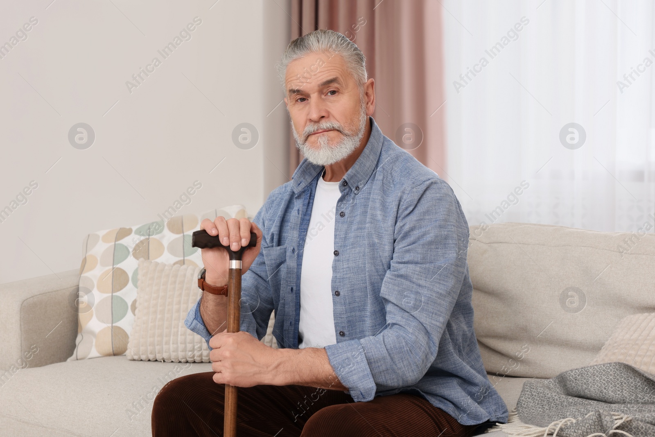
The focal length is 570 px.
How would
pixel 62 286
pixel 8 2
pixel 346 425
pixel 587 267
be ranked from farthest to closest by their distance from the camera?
pixel 8 2
pixel 62 286
pixel 587 267
pixel 346 425

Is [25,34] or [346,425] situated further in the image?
[25,34]

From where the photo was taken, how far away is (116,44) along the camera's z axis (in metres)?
2.79

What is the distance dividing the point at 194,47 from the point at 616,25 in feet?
6.80

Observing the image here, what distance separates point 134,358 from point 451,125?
1843mm

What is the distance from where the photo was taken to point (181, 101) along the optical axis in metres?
3.06

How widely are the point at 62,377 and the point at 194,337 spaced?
415 mm

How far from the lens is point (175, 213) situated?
120 inches

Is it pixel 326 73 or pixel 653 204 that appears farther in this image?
pixel 653 204

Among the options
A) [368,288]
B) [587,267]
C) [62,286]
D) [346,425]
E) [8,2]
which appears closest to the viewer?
[346,425]

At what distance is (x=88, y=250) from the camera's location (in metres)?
2.25

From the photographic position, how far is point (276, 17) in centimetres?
336

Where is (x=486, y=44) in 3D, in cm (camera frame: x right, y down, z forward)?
(76, -83, 273)

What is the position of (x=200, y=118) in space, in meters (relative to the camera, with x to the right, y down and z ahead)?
(-0.70, -0.55, 3.13)

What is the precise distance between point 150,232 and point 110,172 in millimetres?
713

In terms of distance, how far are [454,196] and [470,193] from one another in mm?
1597

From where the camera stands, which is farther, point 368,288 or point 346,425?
point 368,288

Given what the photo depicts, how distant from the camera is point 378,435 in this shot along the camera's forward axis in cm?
105

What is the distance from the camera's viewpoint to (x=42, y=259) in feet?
8.69

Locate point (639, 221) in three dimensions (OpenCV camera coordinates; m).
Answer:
(1.31, 0.01, 2.39)

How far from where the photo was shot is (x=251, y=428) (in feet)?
4.15

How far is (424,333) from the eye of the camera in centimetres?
111

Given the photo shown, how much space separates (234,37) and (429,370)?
101 inches
